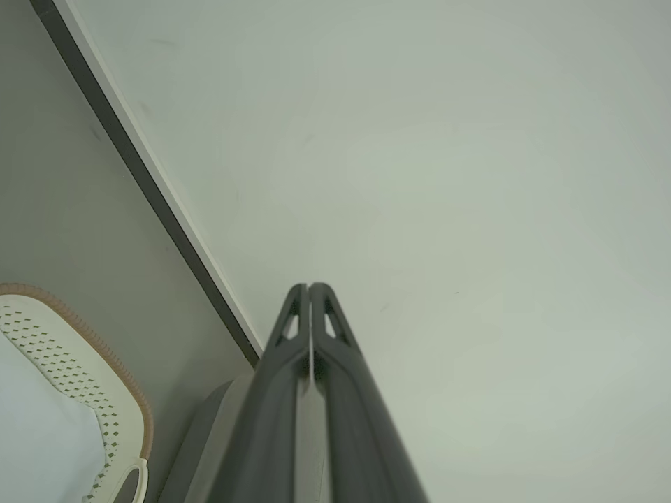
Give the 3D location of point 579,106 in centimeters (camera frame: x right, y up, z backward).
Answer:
(37.5, 22.3, -55.6)

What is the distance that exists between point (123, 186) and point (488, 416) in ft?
3.783

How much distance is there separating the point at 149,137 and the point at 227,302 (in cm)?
41.7

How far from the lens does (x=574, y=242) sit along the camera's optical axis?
692 millimetres

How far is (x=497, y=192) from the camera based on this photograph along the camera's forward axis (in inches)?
25.46

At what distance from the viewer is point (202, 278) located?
0.814 meters

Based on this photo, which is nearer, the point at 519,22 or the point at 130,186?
the point at 519,22

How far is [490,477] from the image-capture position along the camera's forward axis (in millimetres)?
1267

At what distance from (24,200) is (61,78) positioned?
241mm

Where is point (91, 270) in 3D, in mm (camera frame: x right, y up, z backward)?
(-417, -32, -542)

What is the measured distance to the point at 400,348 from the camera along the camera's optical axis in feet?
2.962

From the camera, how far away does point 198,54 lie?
1.782 ft

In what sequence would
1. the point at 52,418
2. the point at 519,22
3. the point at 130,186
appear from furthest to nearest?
the point at 130,186 > the point at 519,22 > the point at 52,418

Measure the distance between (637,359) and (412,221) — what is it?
679 millimetres

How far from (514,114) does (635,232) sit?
13.49 inches

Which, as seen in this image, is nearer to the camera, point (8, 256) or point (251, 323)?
point (8, 256)

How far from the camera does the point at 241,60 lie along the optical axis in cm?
54.6

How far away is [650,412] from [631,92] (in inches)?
35.94

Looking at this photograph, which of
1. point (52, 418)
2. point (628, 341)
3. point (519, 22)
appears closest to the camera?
point (52, 418)

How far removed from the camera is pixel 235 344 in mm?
947

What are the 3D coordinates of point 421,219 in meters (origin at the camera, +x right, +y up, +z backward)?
(0.168, 0.063, -0.688)

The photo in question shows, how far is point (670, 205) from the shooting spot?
0.632m

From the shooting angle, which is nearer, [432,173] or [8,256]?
[8,256]
